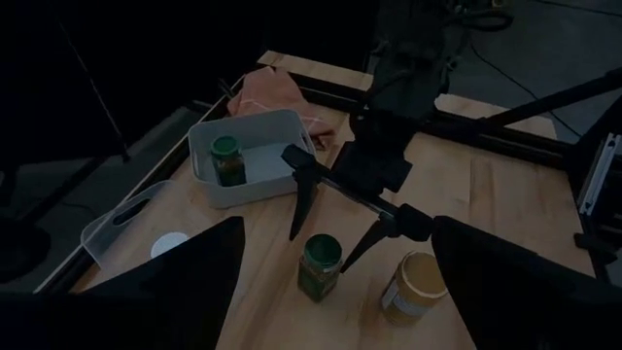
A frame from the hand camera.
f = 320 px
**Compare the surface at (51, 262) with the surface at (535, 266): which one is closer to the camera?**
The surface at (535, 266).

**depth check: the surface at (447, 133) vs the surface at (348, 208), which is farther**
The surface at (447, 133).

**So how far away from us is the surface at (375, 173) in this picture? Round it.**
About 12 inches.

